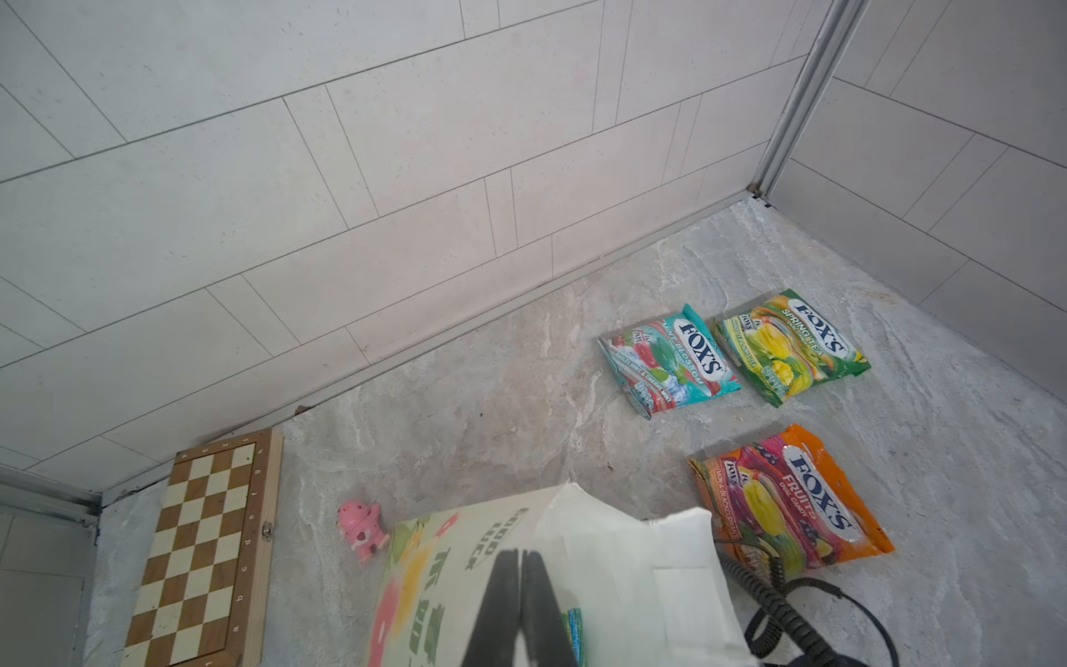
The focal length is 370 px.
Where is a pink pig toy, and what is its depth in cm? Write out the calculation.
Position in the image: (357, 517)
Edge pixels: (348, 501), (379, 549)
Span in pixels = √((379 - 348)² + (549 - 501)²) = 57 px
Physical span ≈ 6.1 cm
Distance from the camera = focal length × physical span / span in pixels = 370 × 6.1 / 57 = 39.6 cm
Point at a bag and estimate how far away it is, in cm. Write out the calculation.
Position in the image: (668, 364)
Edge pixels: (652, 320), (685, 404)
Span in pixels = √((685 - 652)² + (404 - 320)²) = 90 px
Physical span ≈ 11.9 cm
Distance from the camera = focal length × physical span / span in pixels = 370 × 11.9 / 90 = 48.9 cm
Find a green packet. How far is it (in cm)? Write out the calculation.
Position in the image: (791, 353)
Edge pixels: (768, 300), (810, 387)
Span in pixels = √((810 - 768)² + (387 - 300)²) = 97 px
Physical span ≈ 12.4 cm
Distance from the camera = focal length × physical span / span in pixels = 370 × 12.4 / 97 = 47.3 cm
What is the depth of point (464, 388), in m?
0.529
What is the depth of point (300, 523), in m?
0.447
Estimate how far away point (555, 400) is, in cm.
50.6
